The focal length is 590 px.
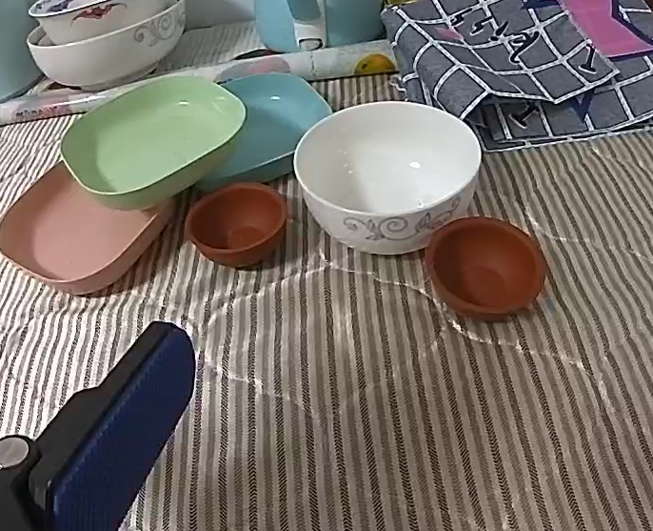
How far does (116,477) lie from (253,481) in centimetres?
22.0

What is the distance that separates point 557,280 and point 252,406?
200 millimetres

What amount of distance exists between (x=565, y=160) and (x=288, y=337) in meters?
0.259

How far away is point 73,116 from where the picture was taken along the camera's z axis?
1.892ft

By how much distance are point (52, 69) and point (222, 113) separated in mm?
247

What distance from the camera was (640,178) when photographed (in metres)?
0.404

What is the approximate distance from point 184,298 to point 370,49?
1.011 ft

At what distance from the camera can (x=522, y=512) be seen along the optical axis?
258mm

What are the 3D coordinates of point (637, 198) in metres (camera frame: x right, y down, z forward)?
(0.230, -0.045, 0.390)

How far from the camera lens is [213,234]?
405 millimetres

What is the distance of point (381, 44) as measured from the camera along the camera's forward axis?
0.542m

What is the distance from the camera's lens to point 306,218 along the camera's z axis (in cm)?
42.5

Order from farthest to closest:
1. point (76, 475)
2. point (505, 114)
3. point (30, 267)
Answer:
point (505, 114)
point (30, 267)
point (76, 475)

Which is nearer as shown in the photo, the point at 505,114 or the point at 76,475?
the point at 76,475

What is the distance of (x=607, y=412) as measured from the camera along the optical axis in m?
0.285

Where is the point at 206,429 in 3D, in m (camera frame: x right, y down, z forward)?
(-0.069, 0.092, 0.316)

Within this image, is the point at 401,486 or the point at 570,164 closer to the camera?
the point at 401,486

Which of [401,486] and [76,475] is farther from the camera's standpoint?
[401,486]

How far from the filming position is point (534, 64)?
1.544 feet

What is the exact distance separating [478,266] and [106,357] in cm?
24.4

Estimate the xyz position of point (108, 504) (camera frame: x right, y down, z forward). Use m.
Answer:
(-0.036, 0.039, 0.084)

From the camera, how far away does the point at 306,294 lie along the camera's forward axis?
0.374m

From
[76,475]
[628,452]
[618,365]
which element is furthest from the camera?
[618,365]
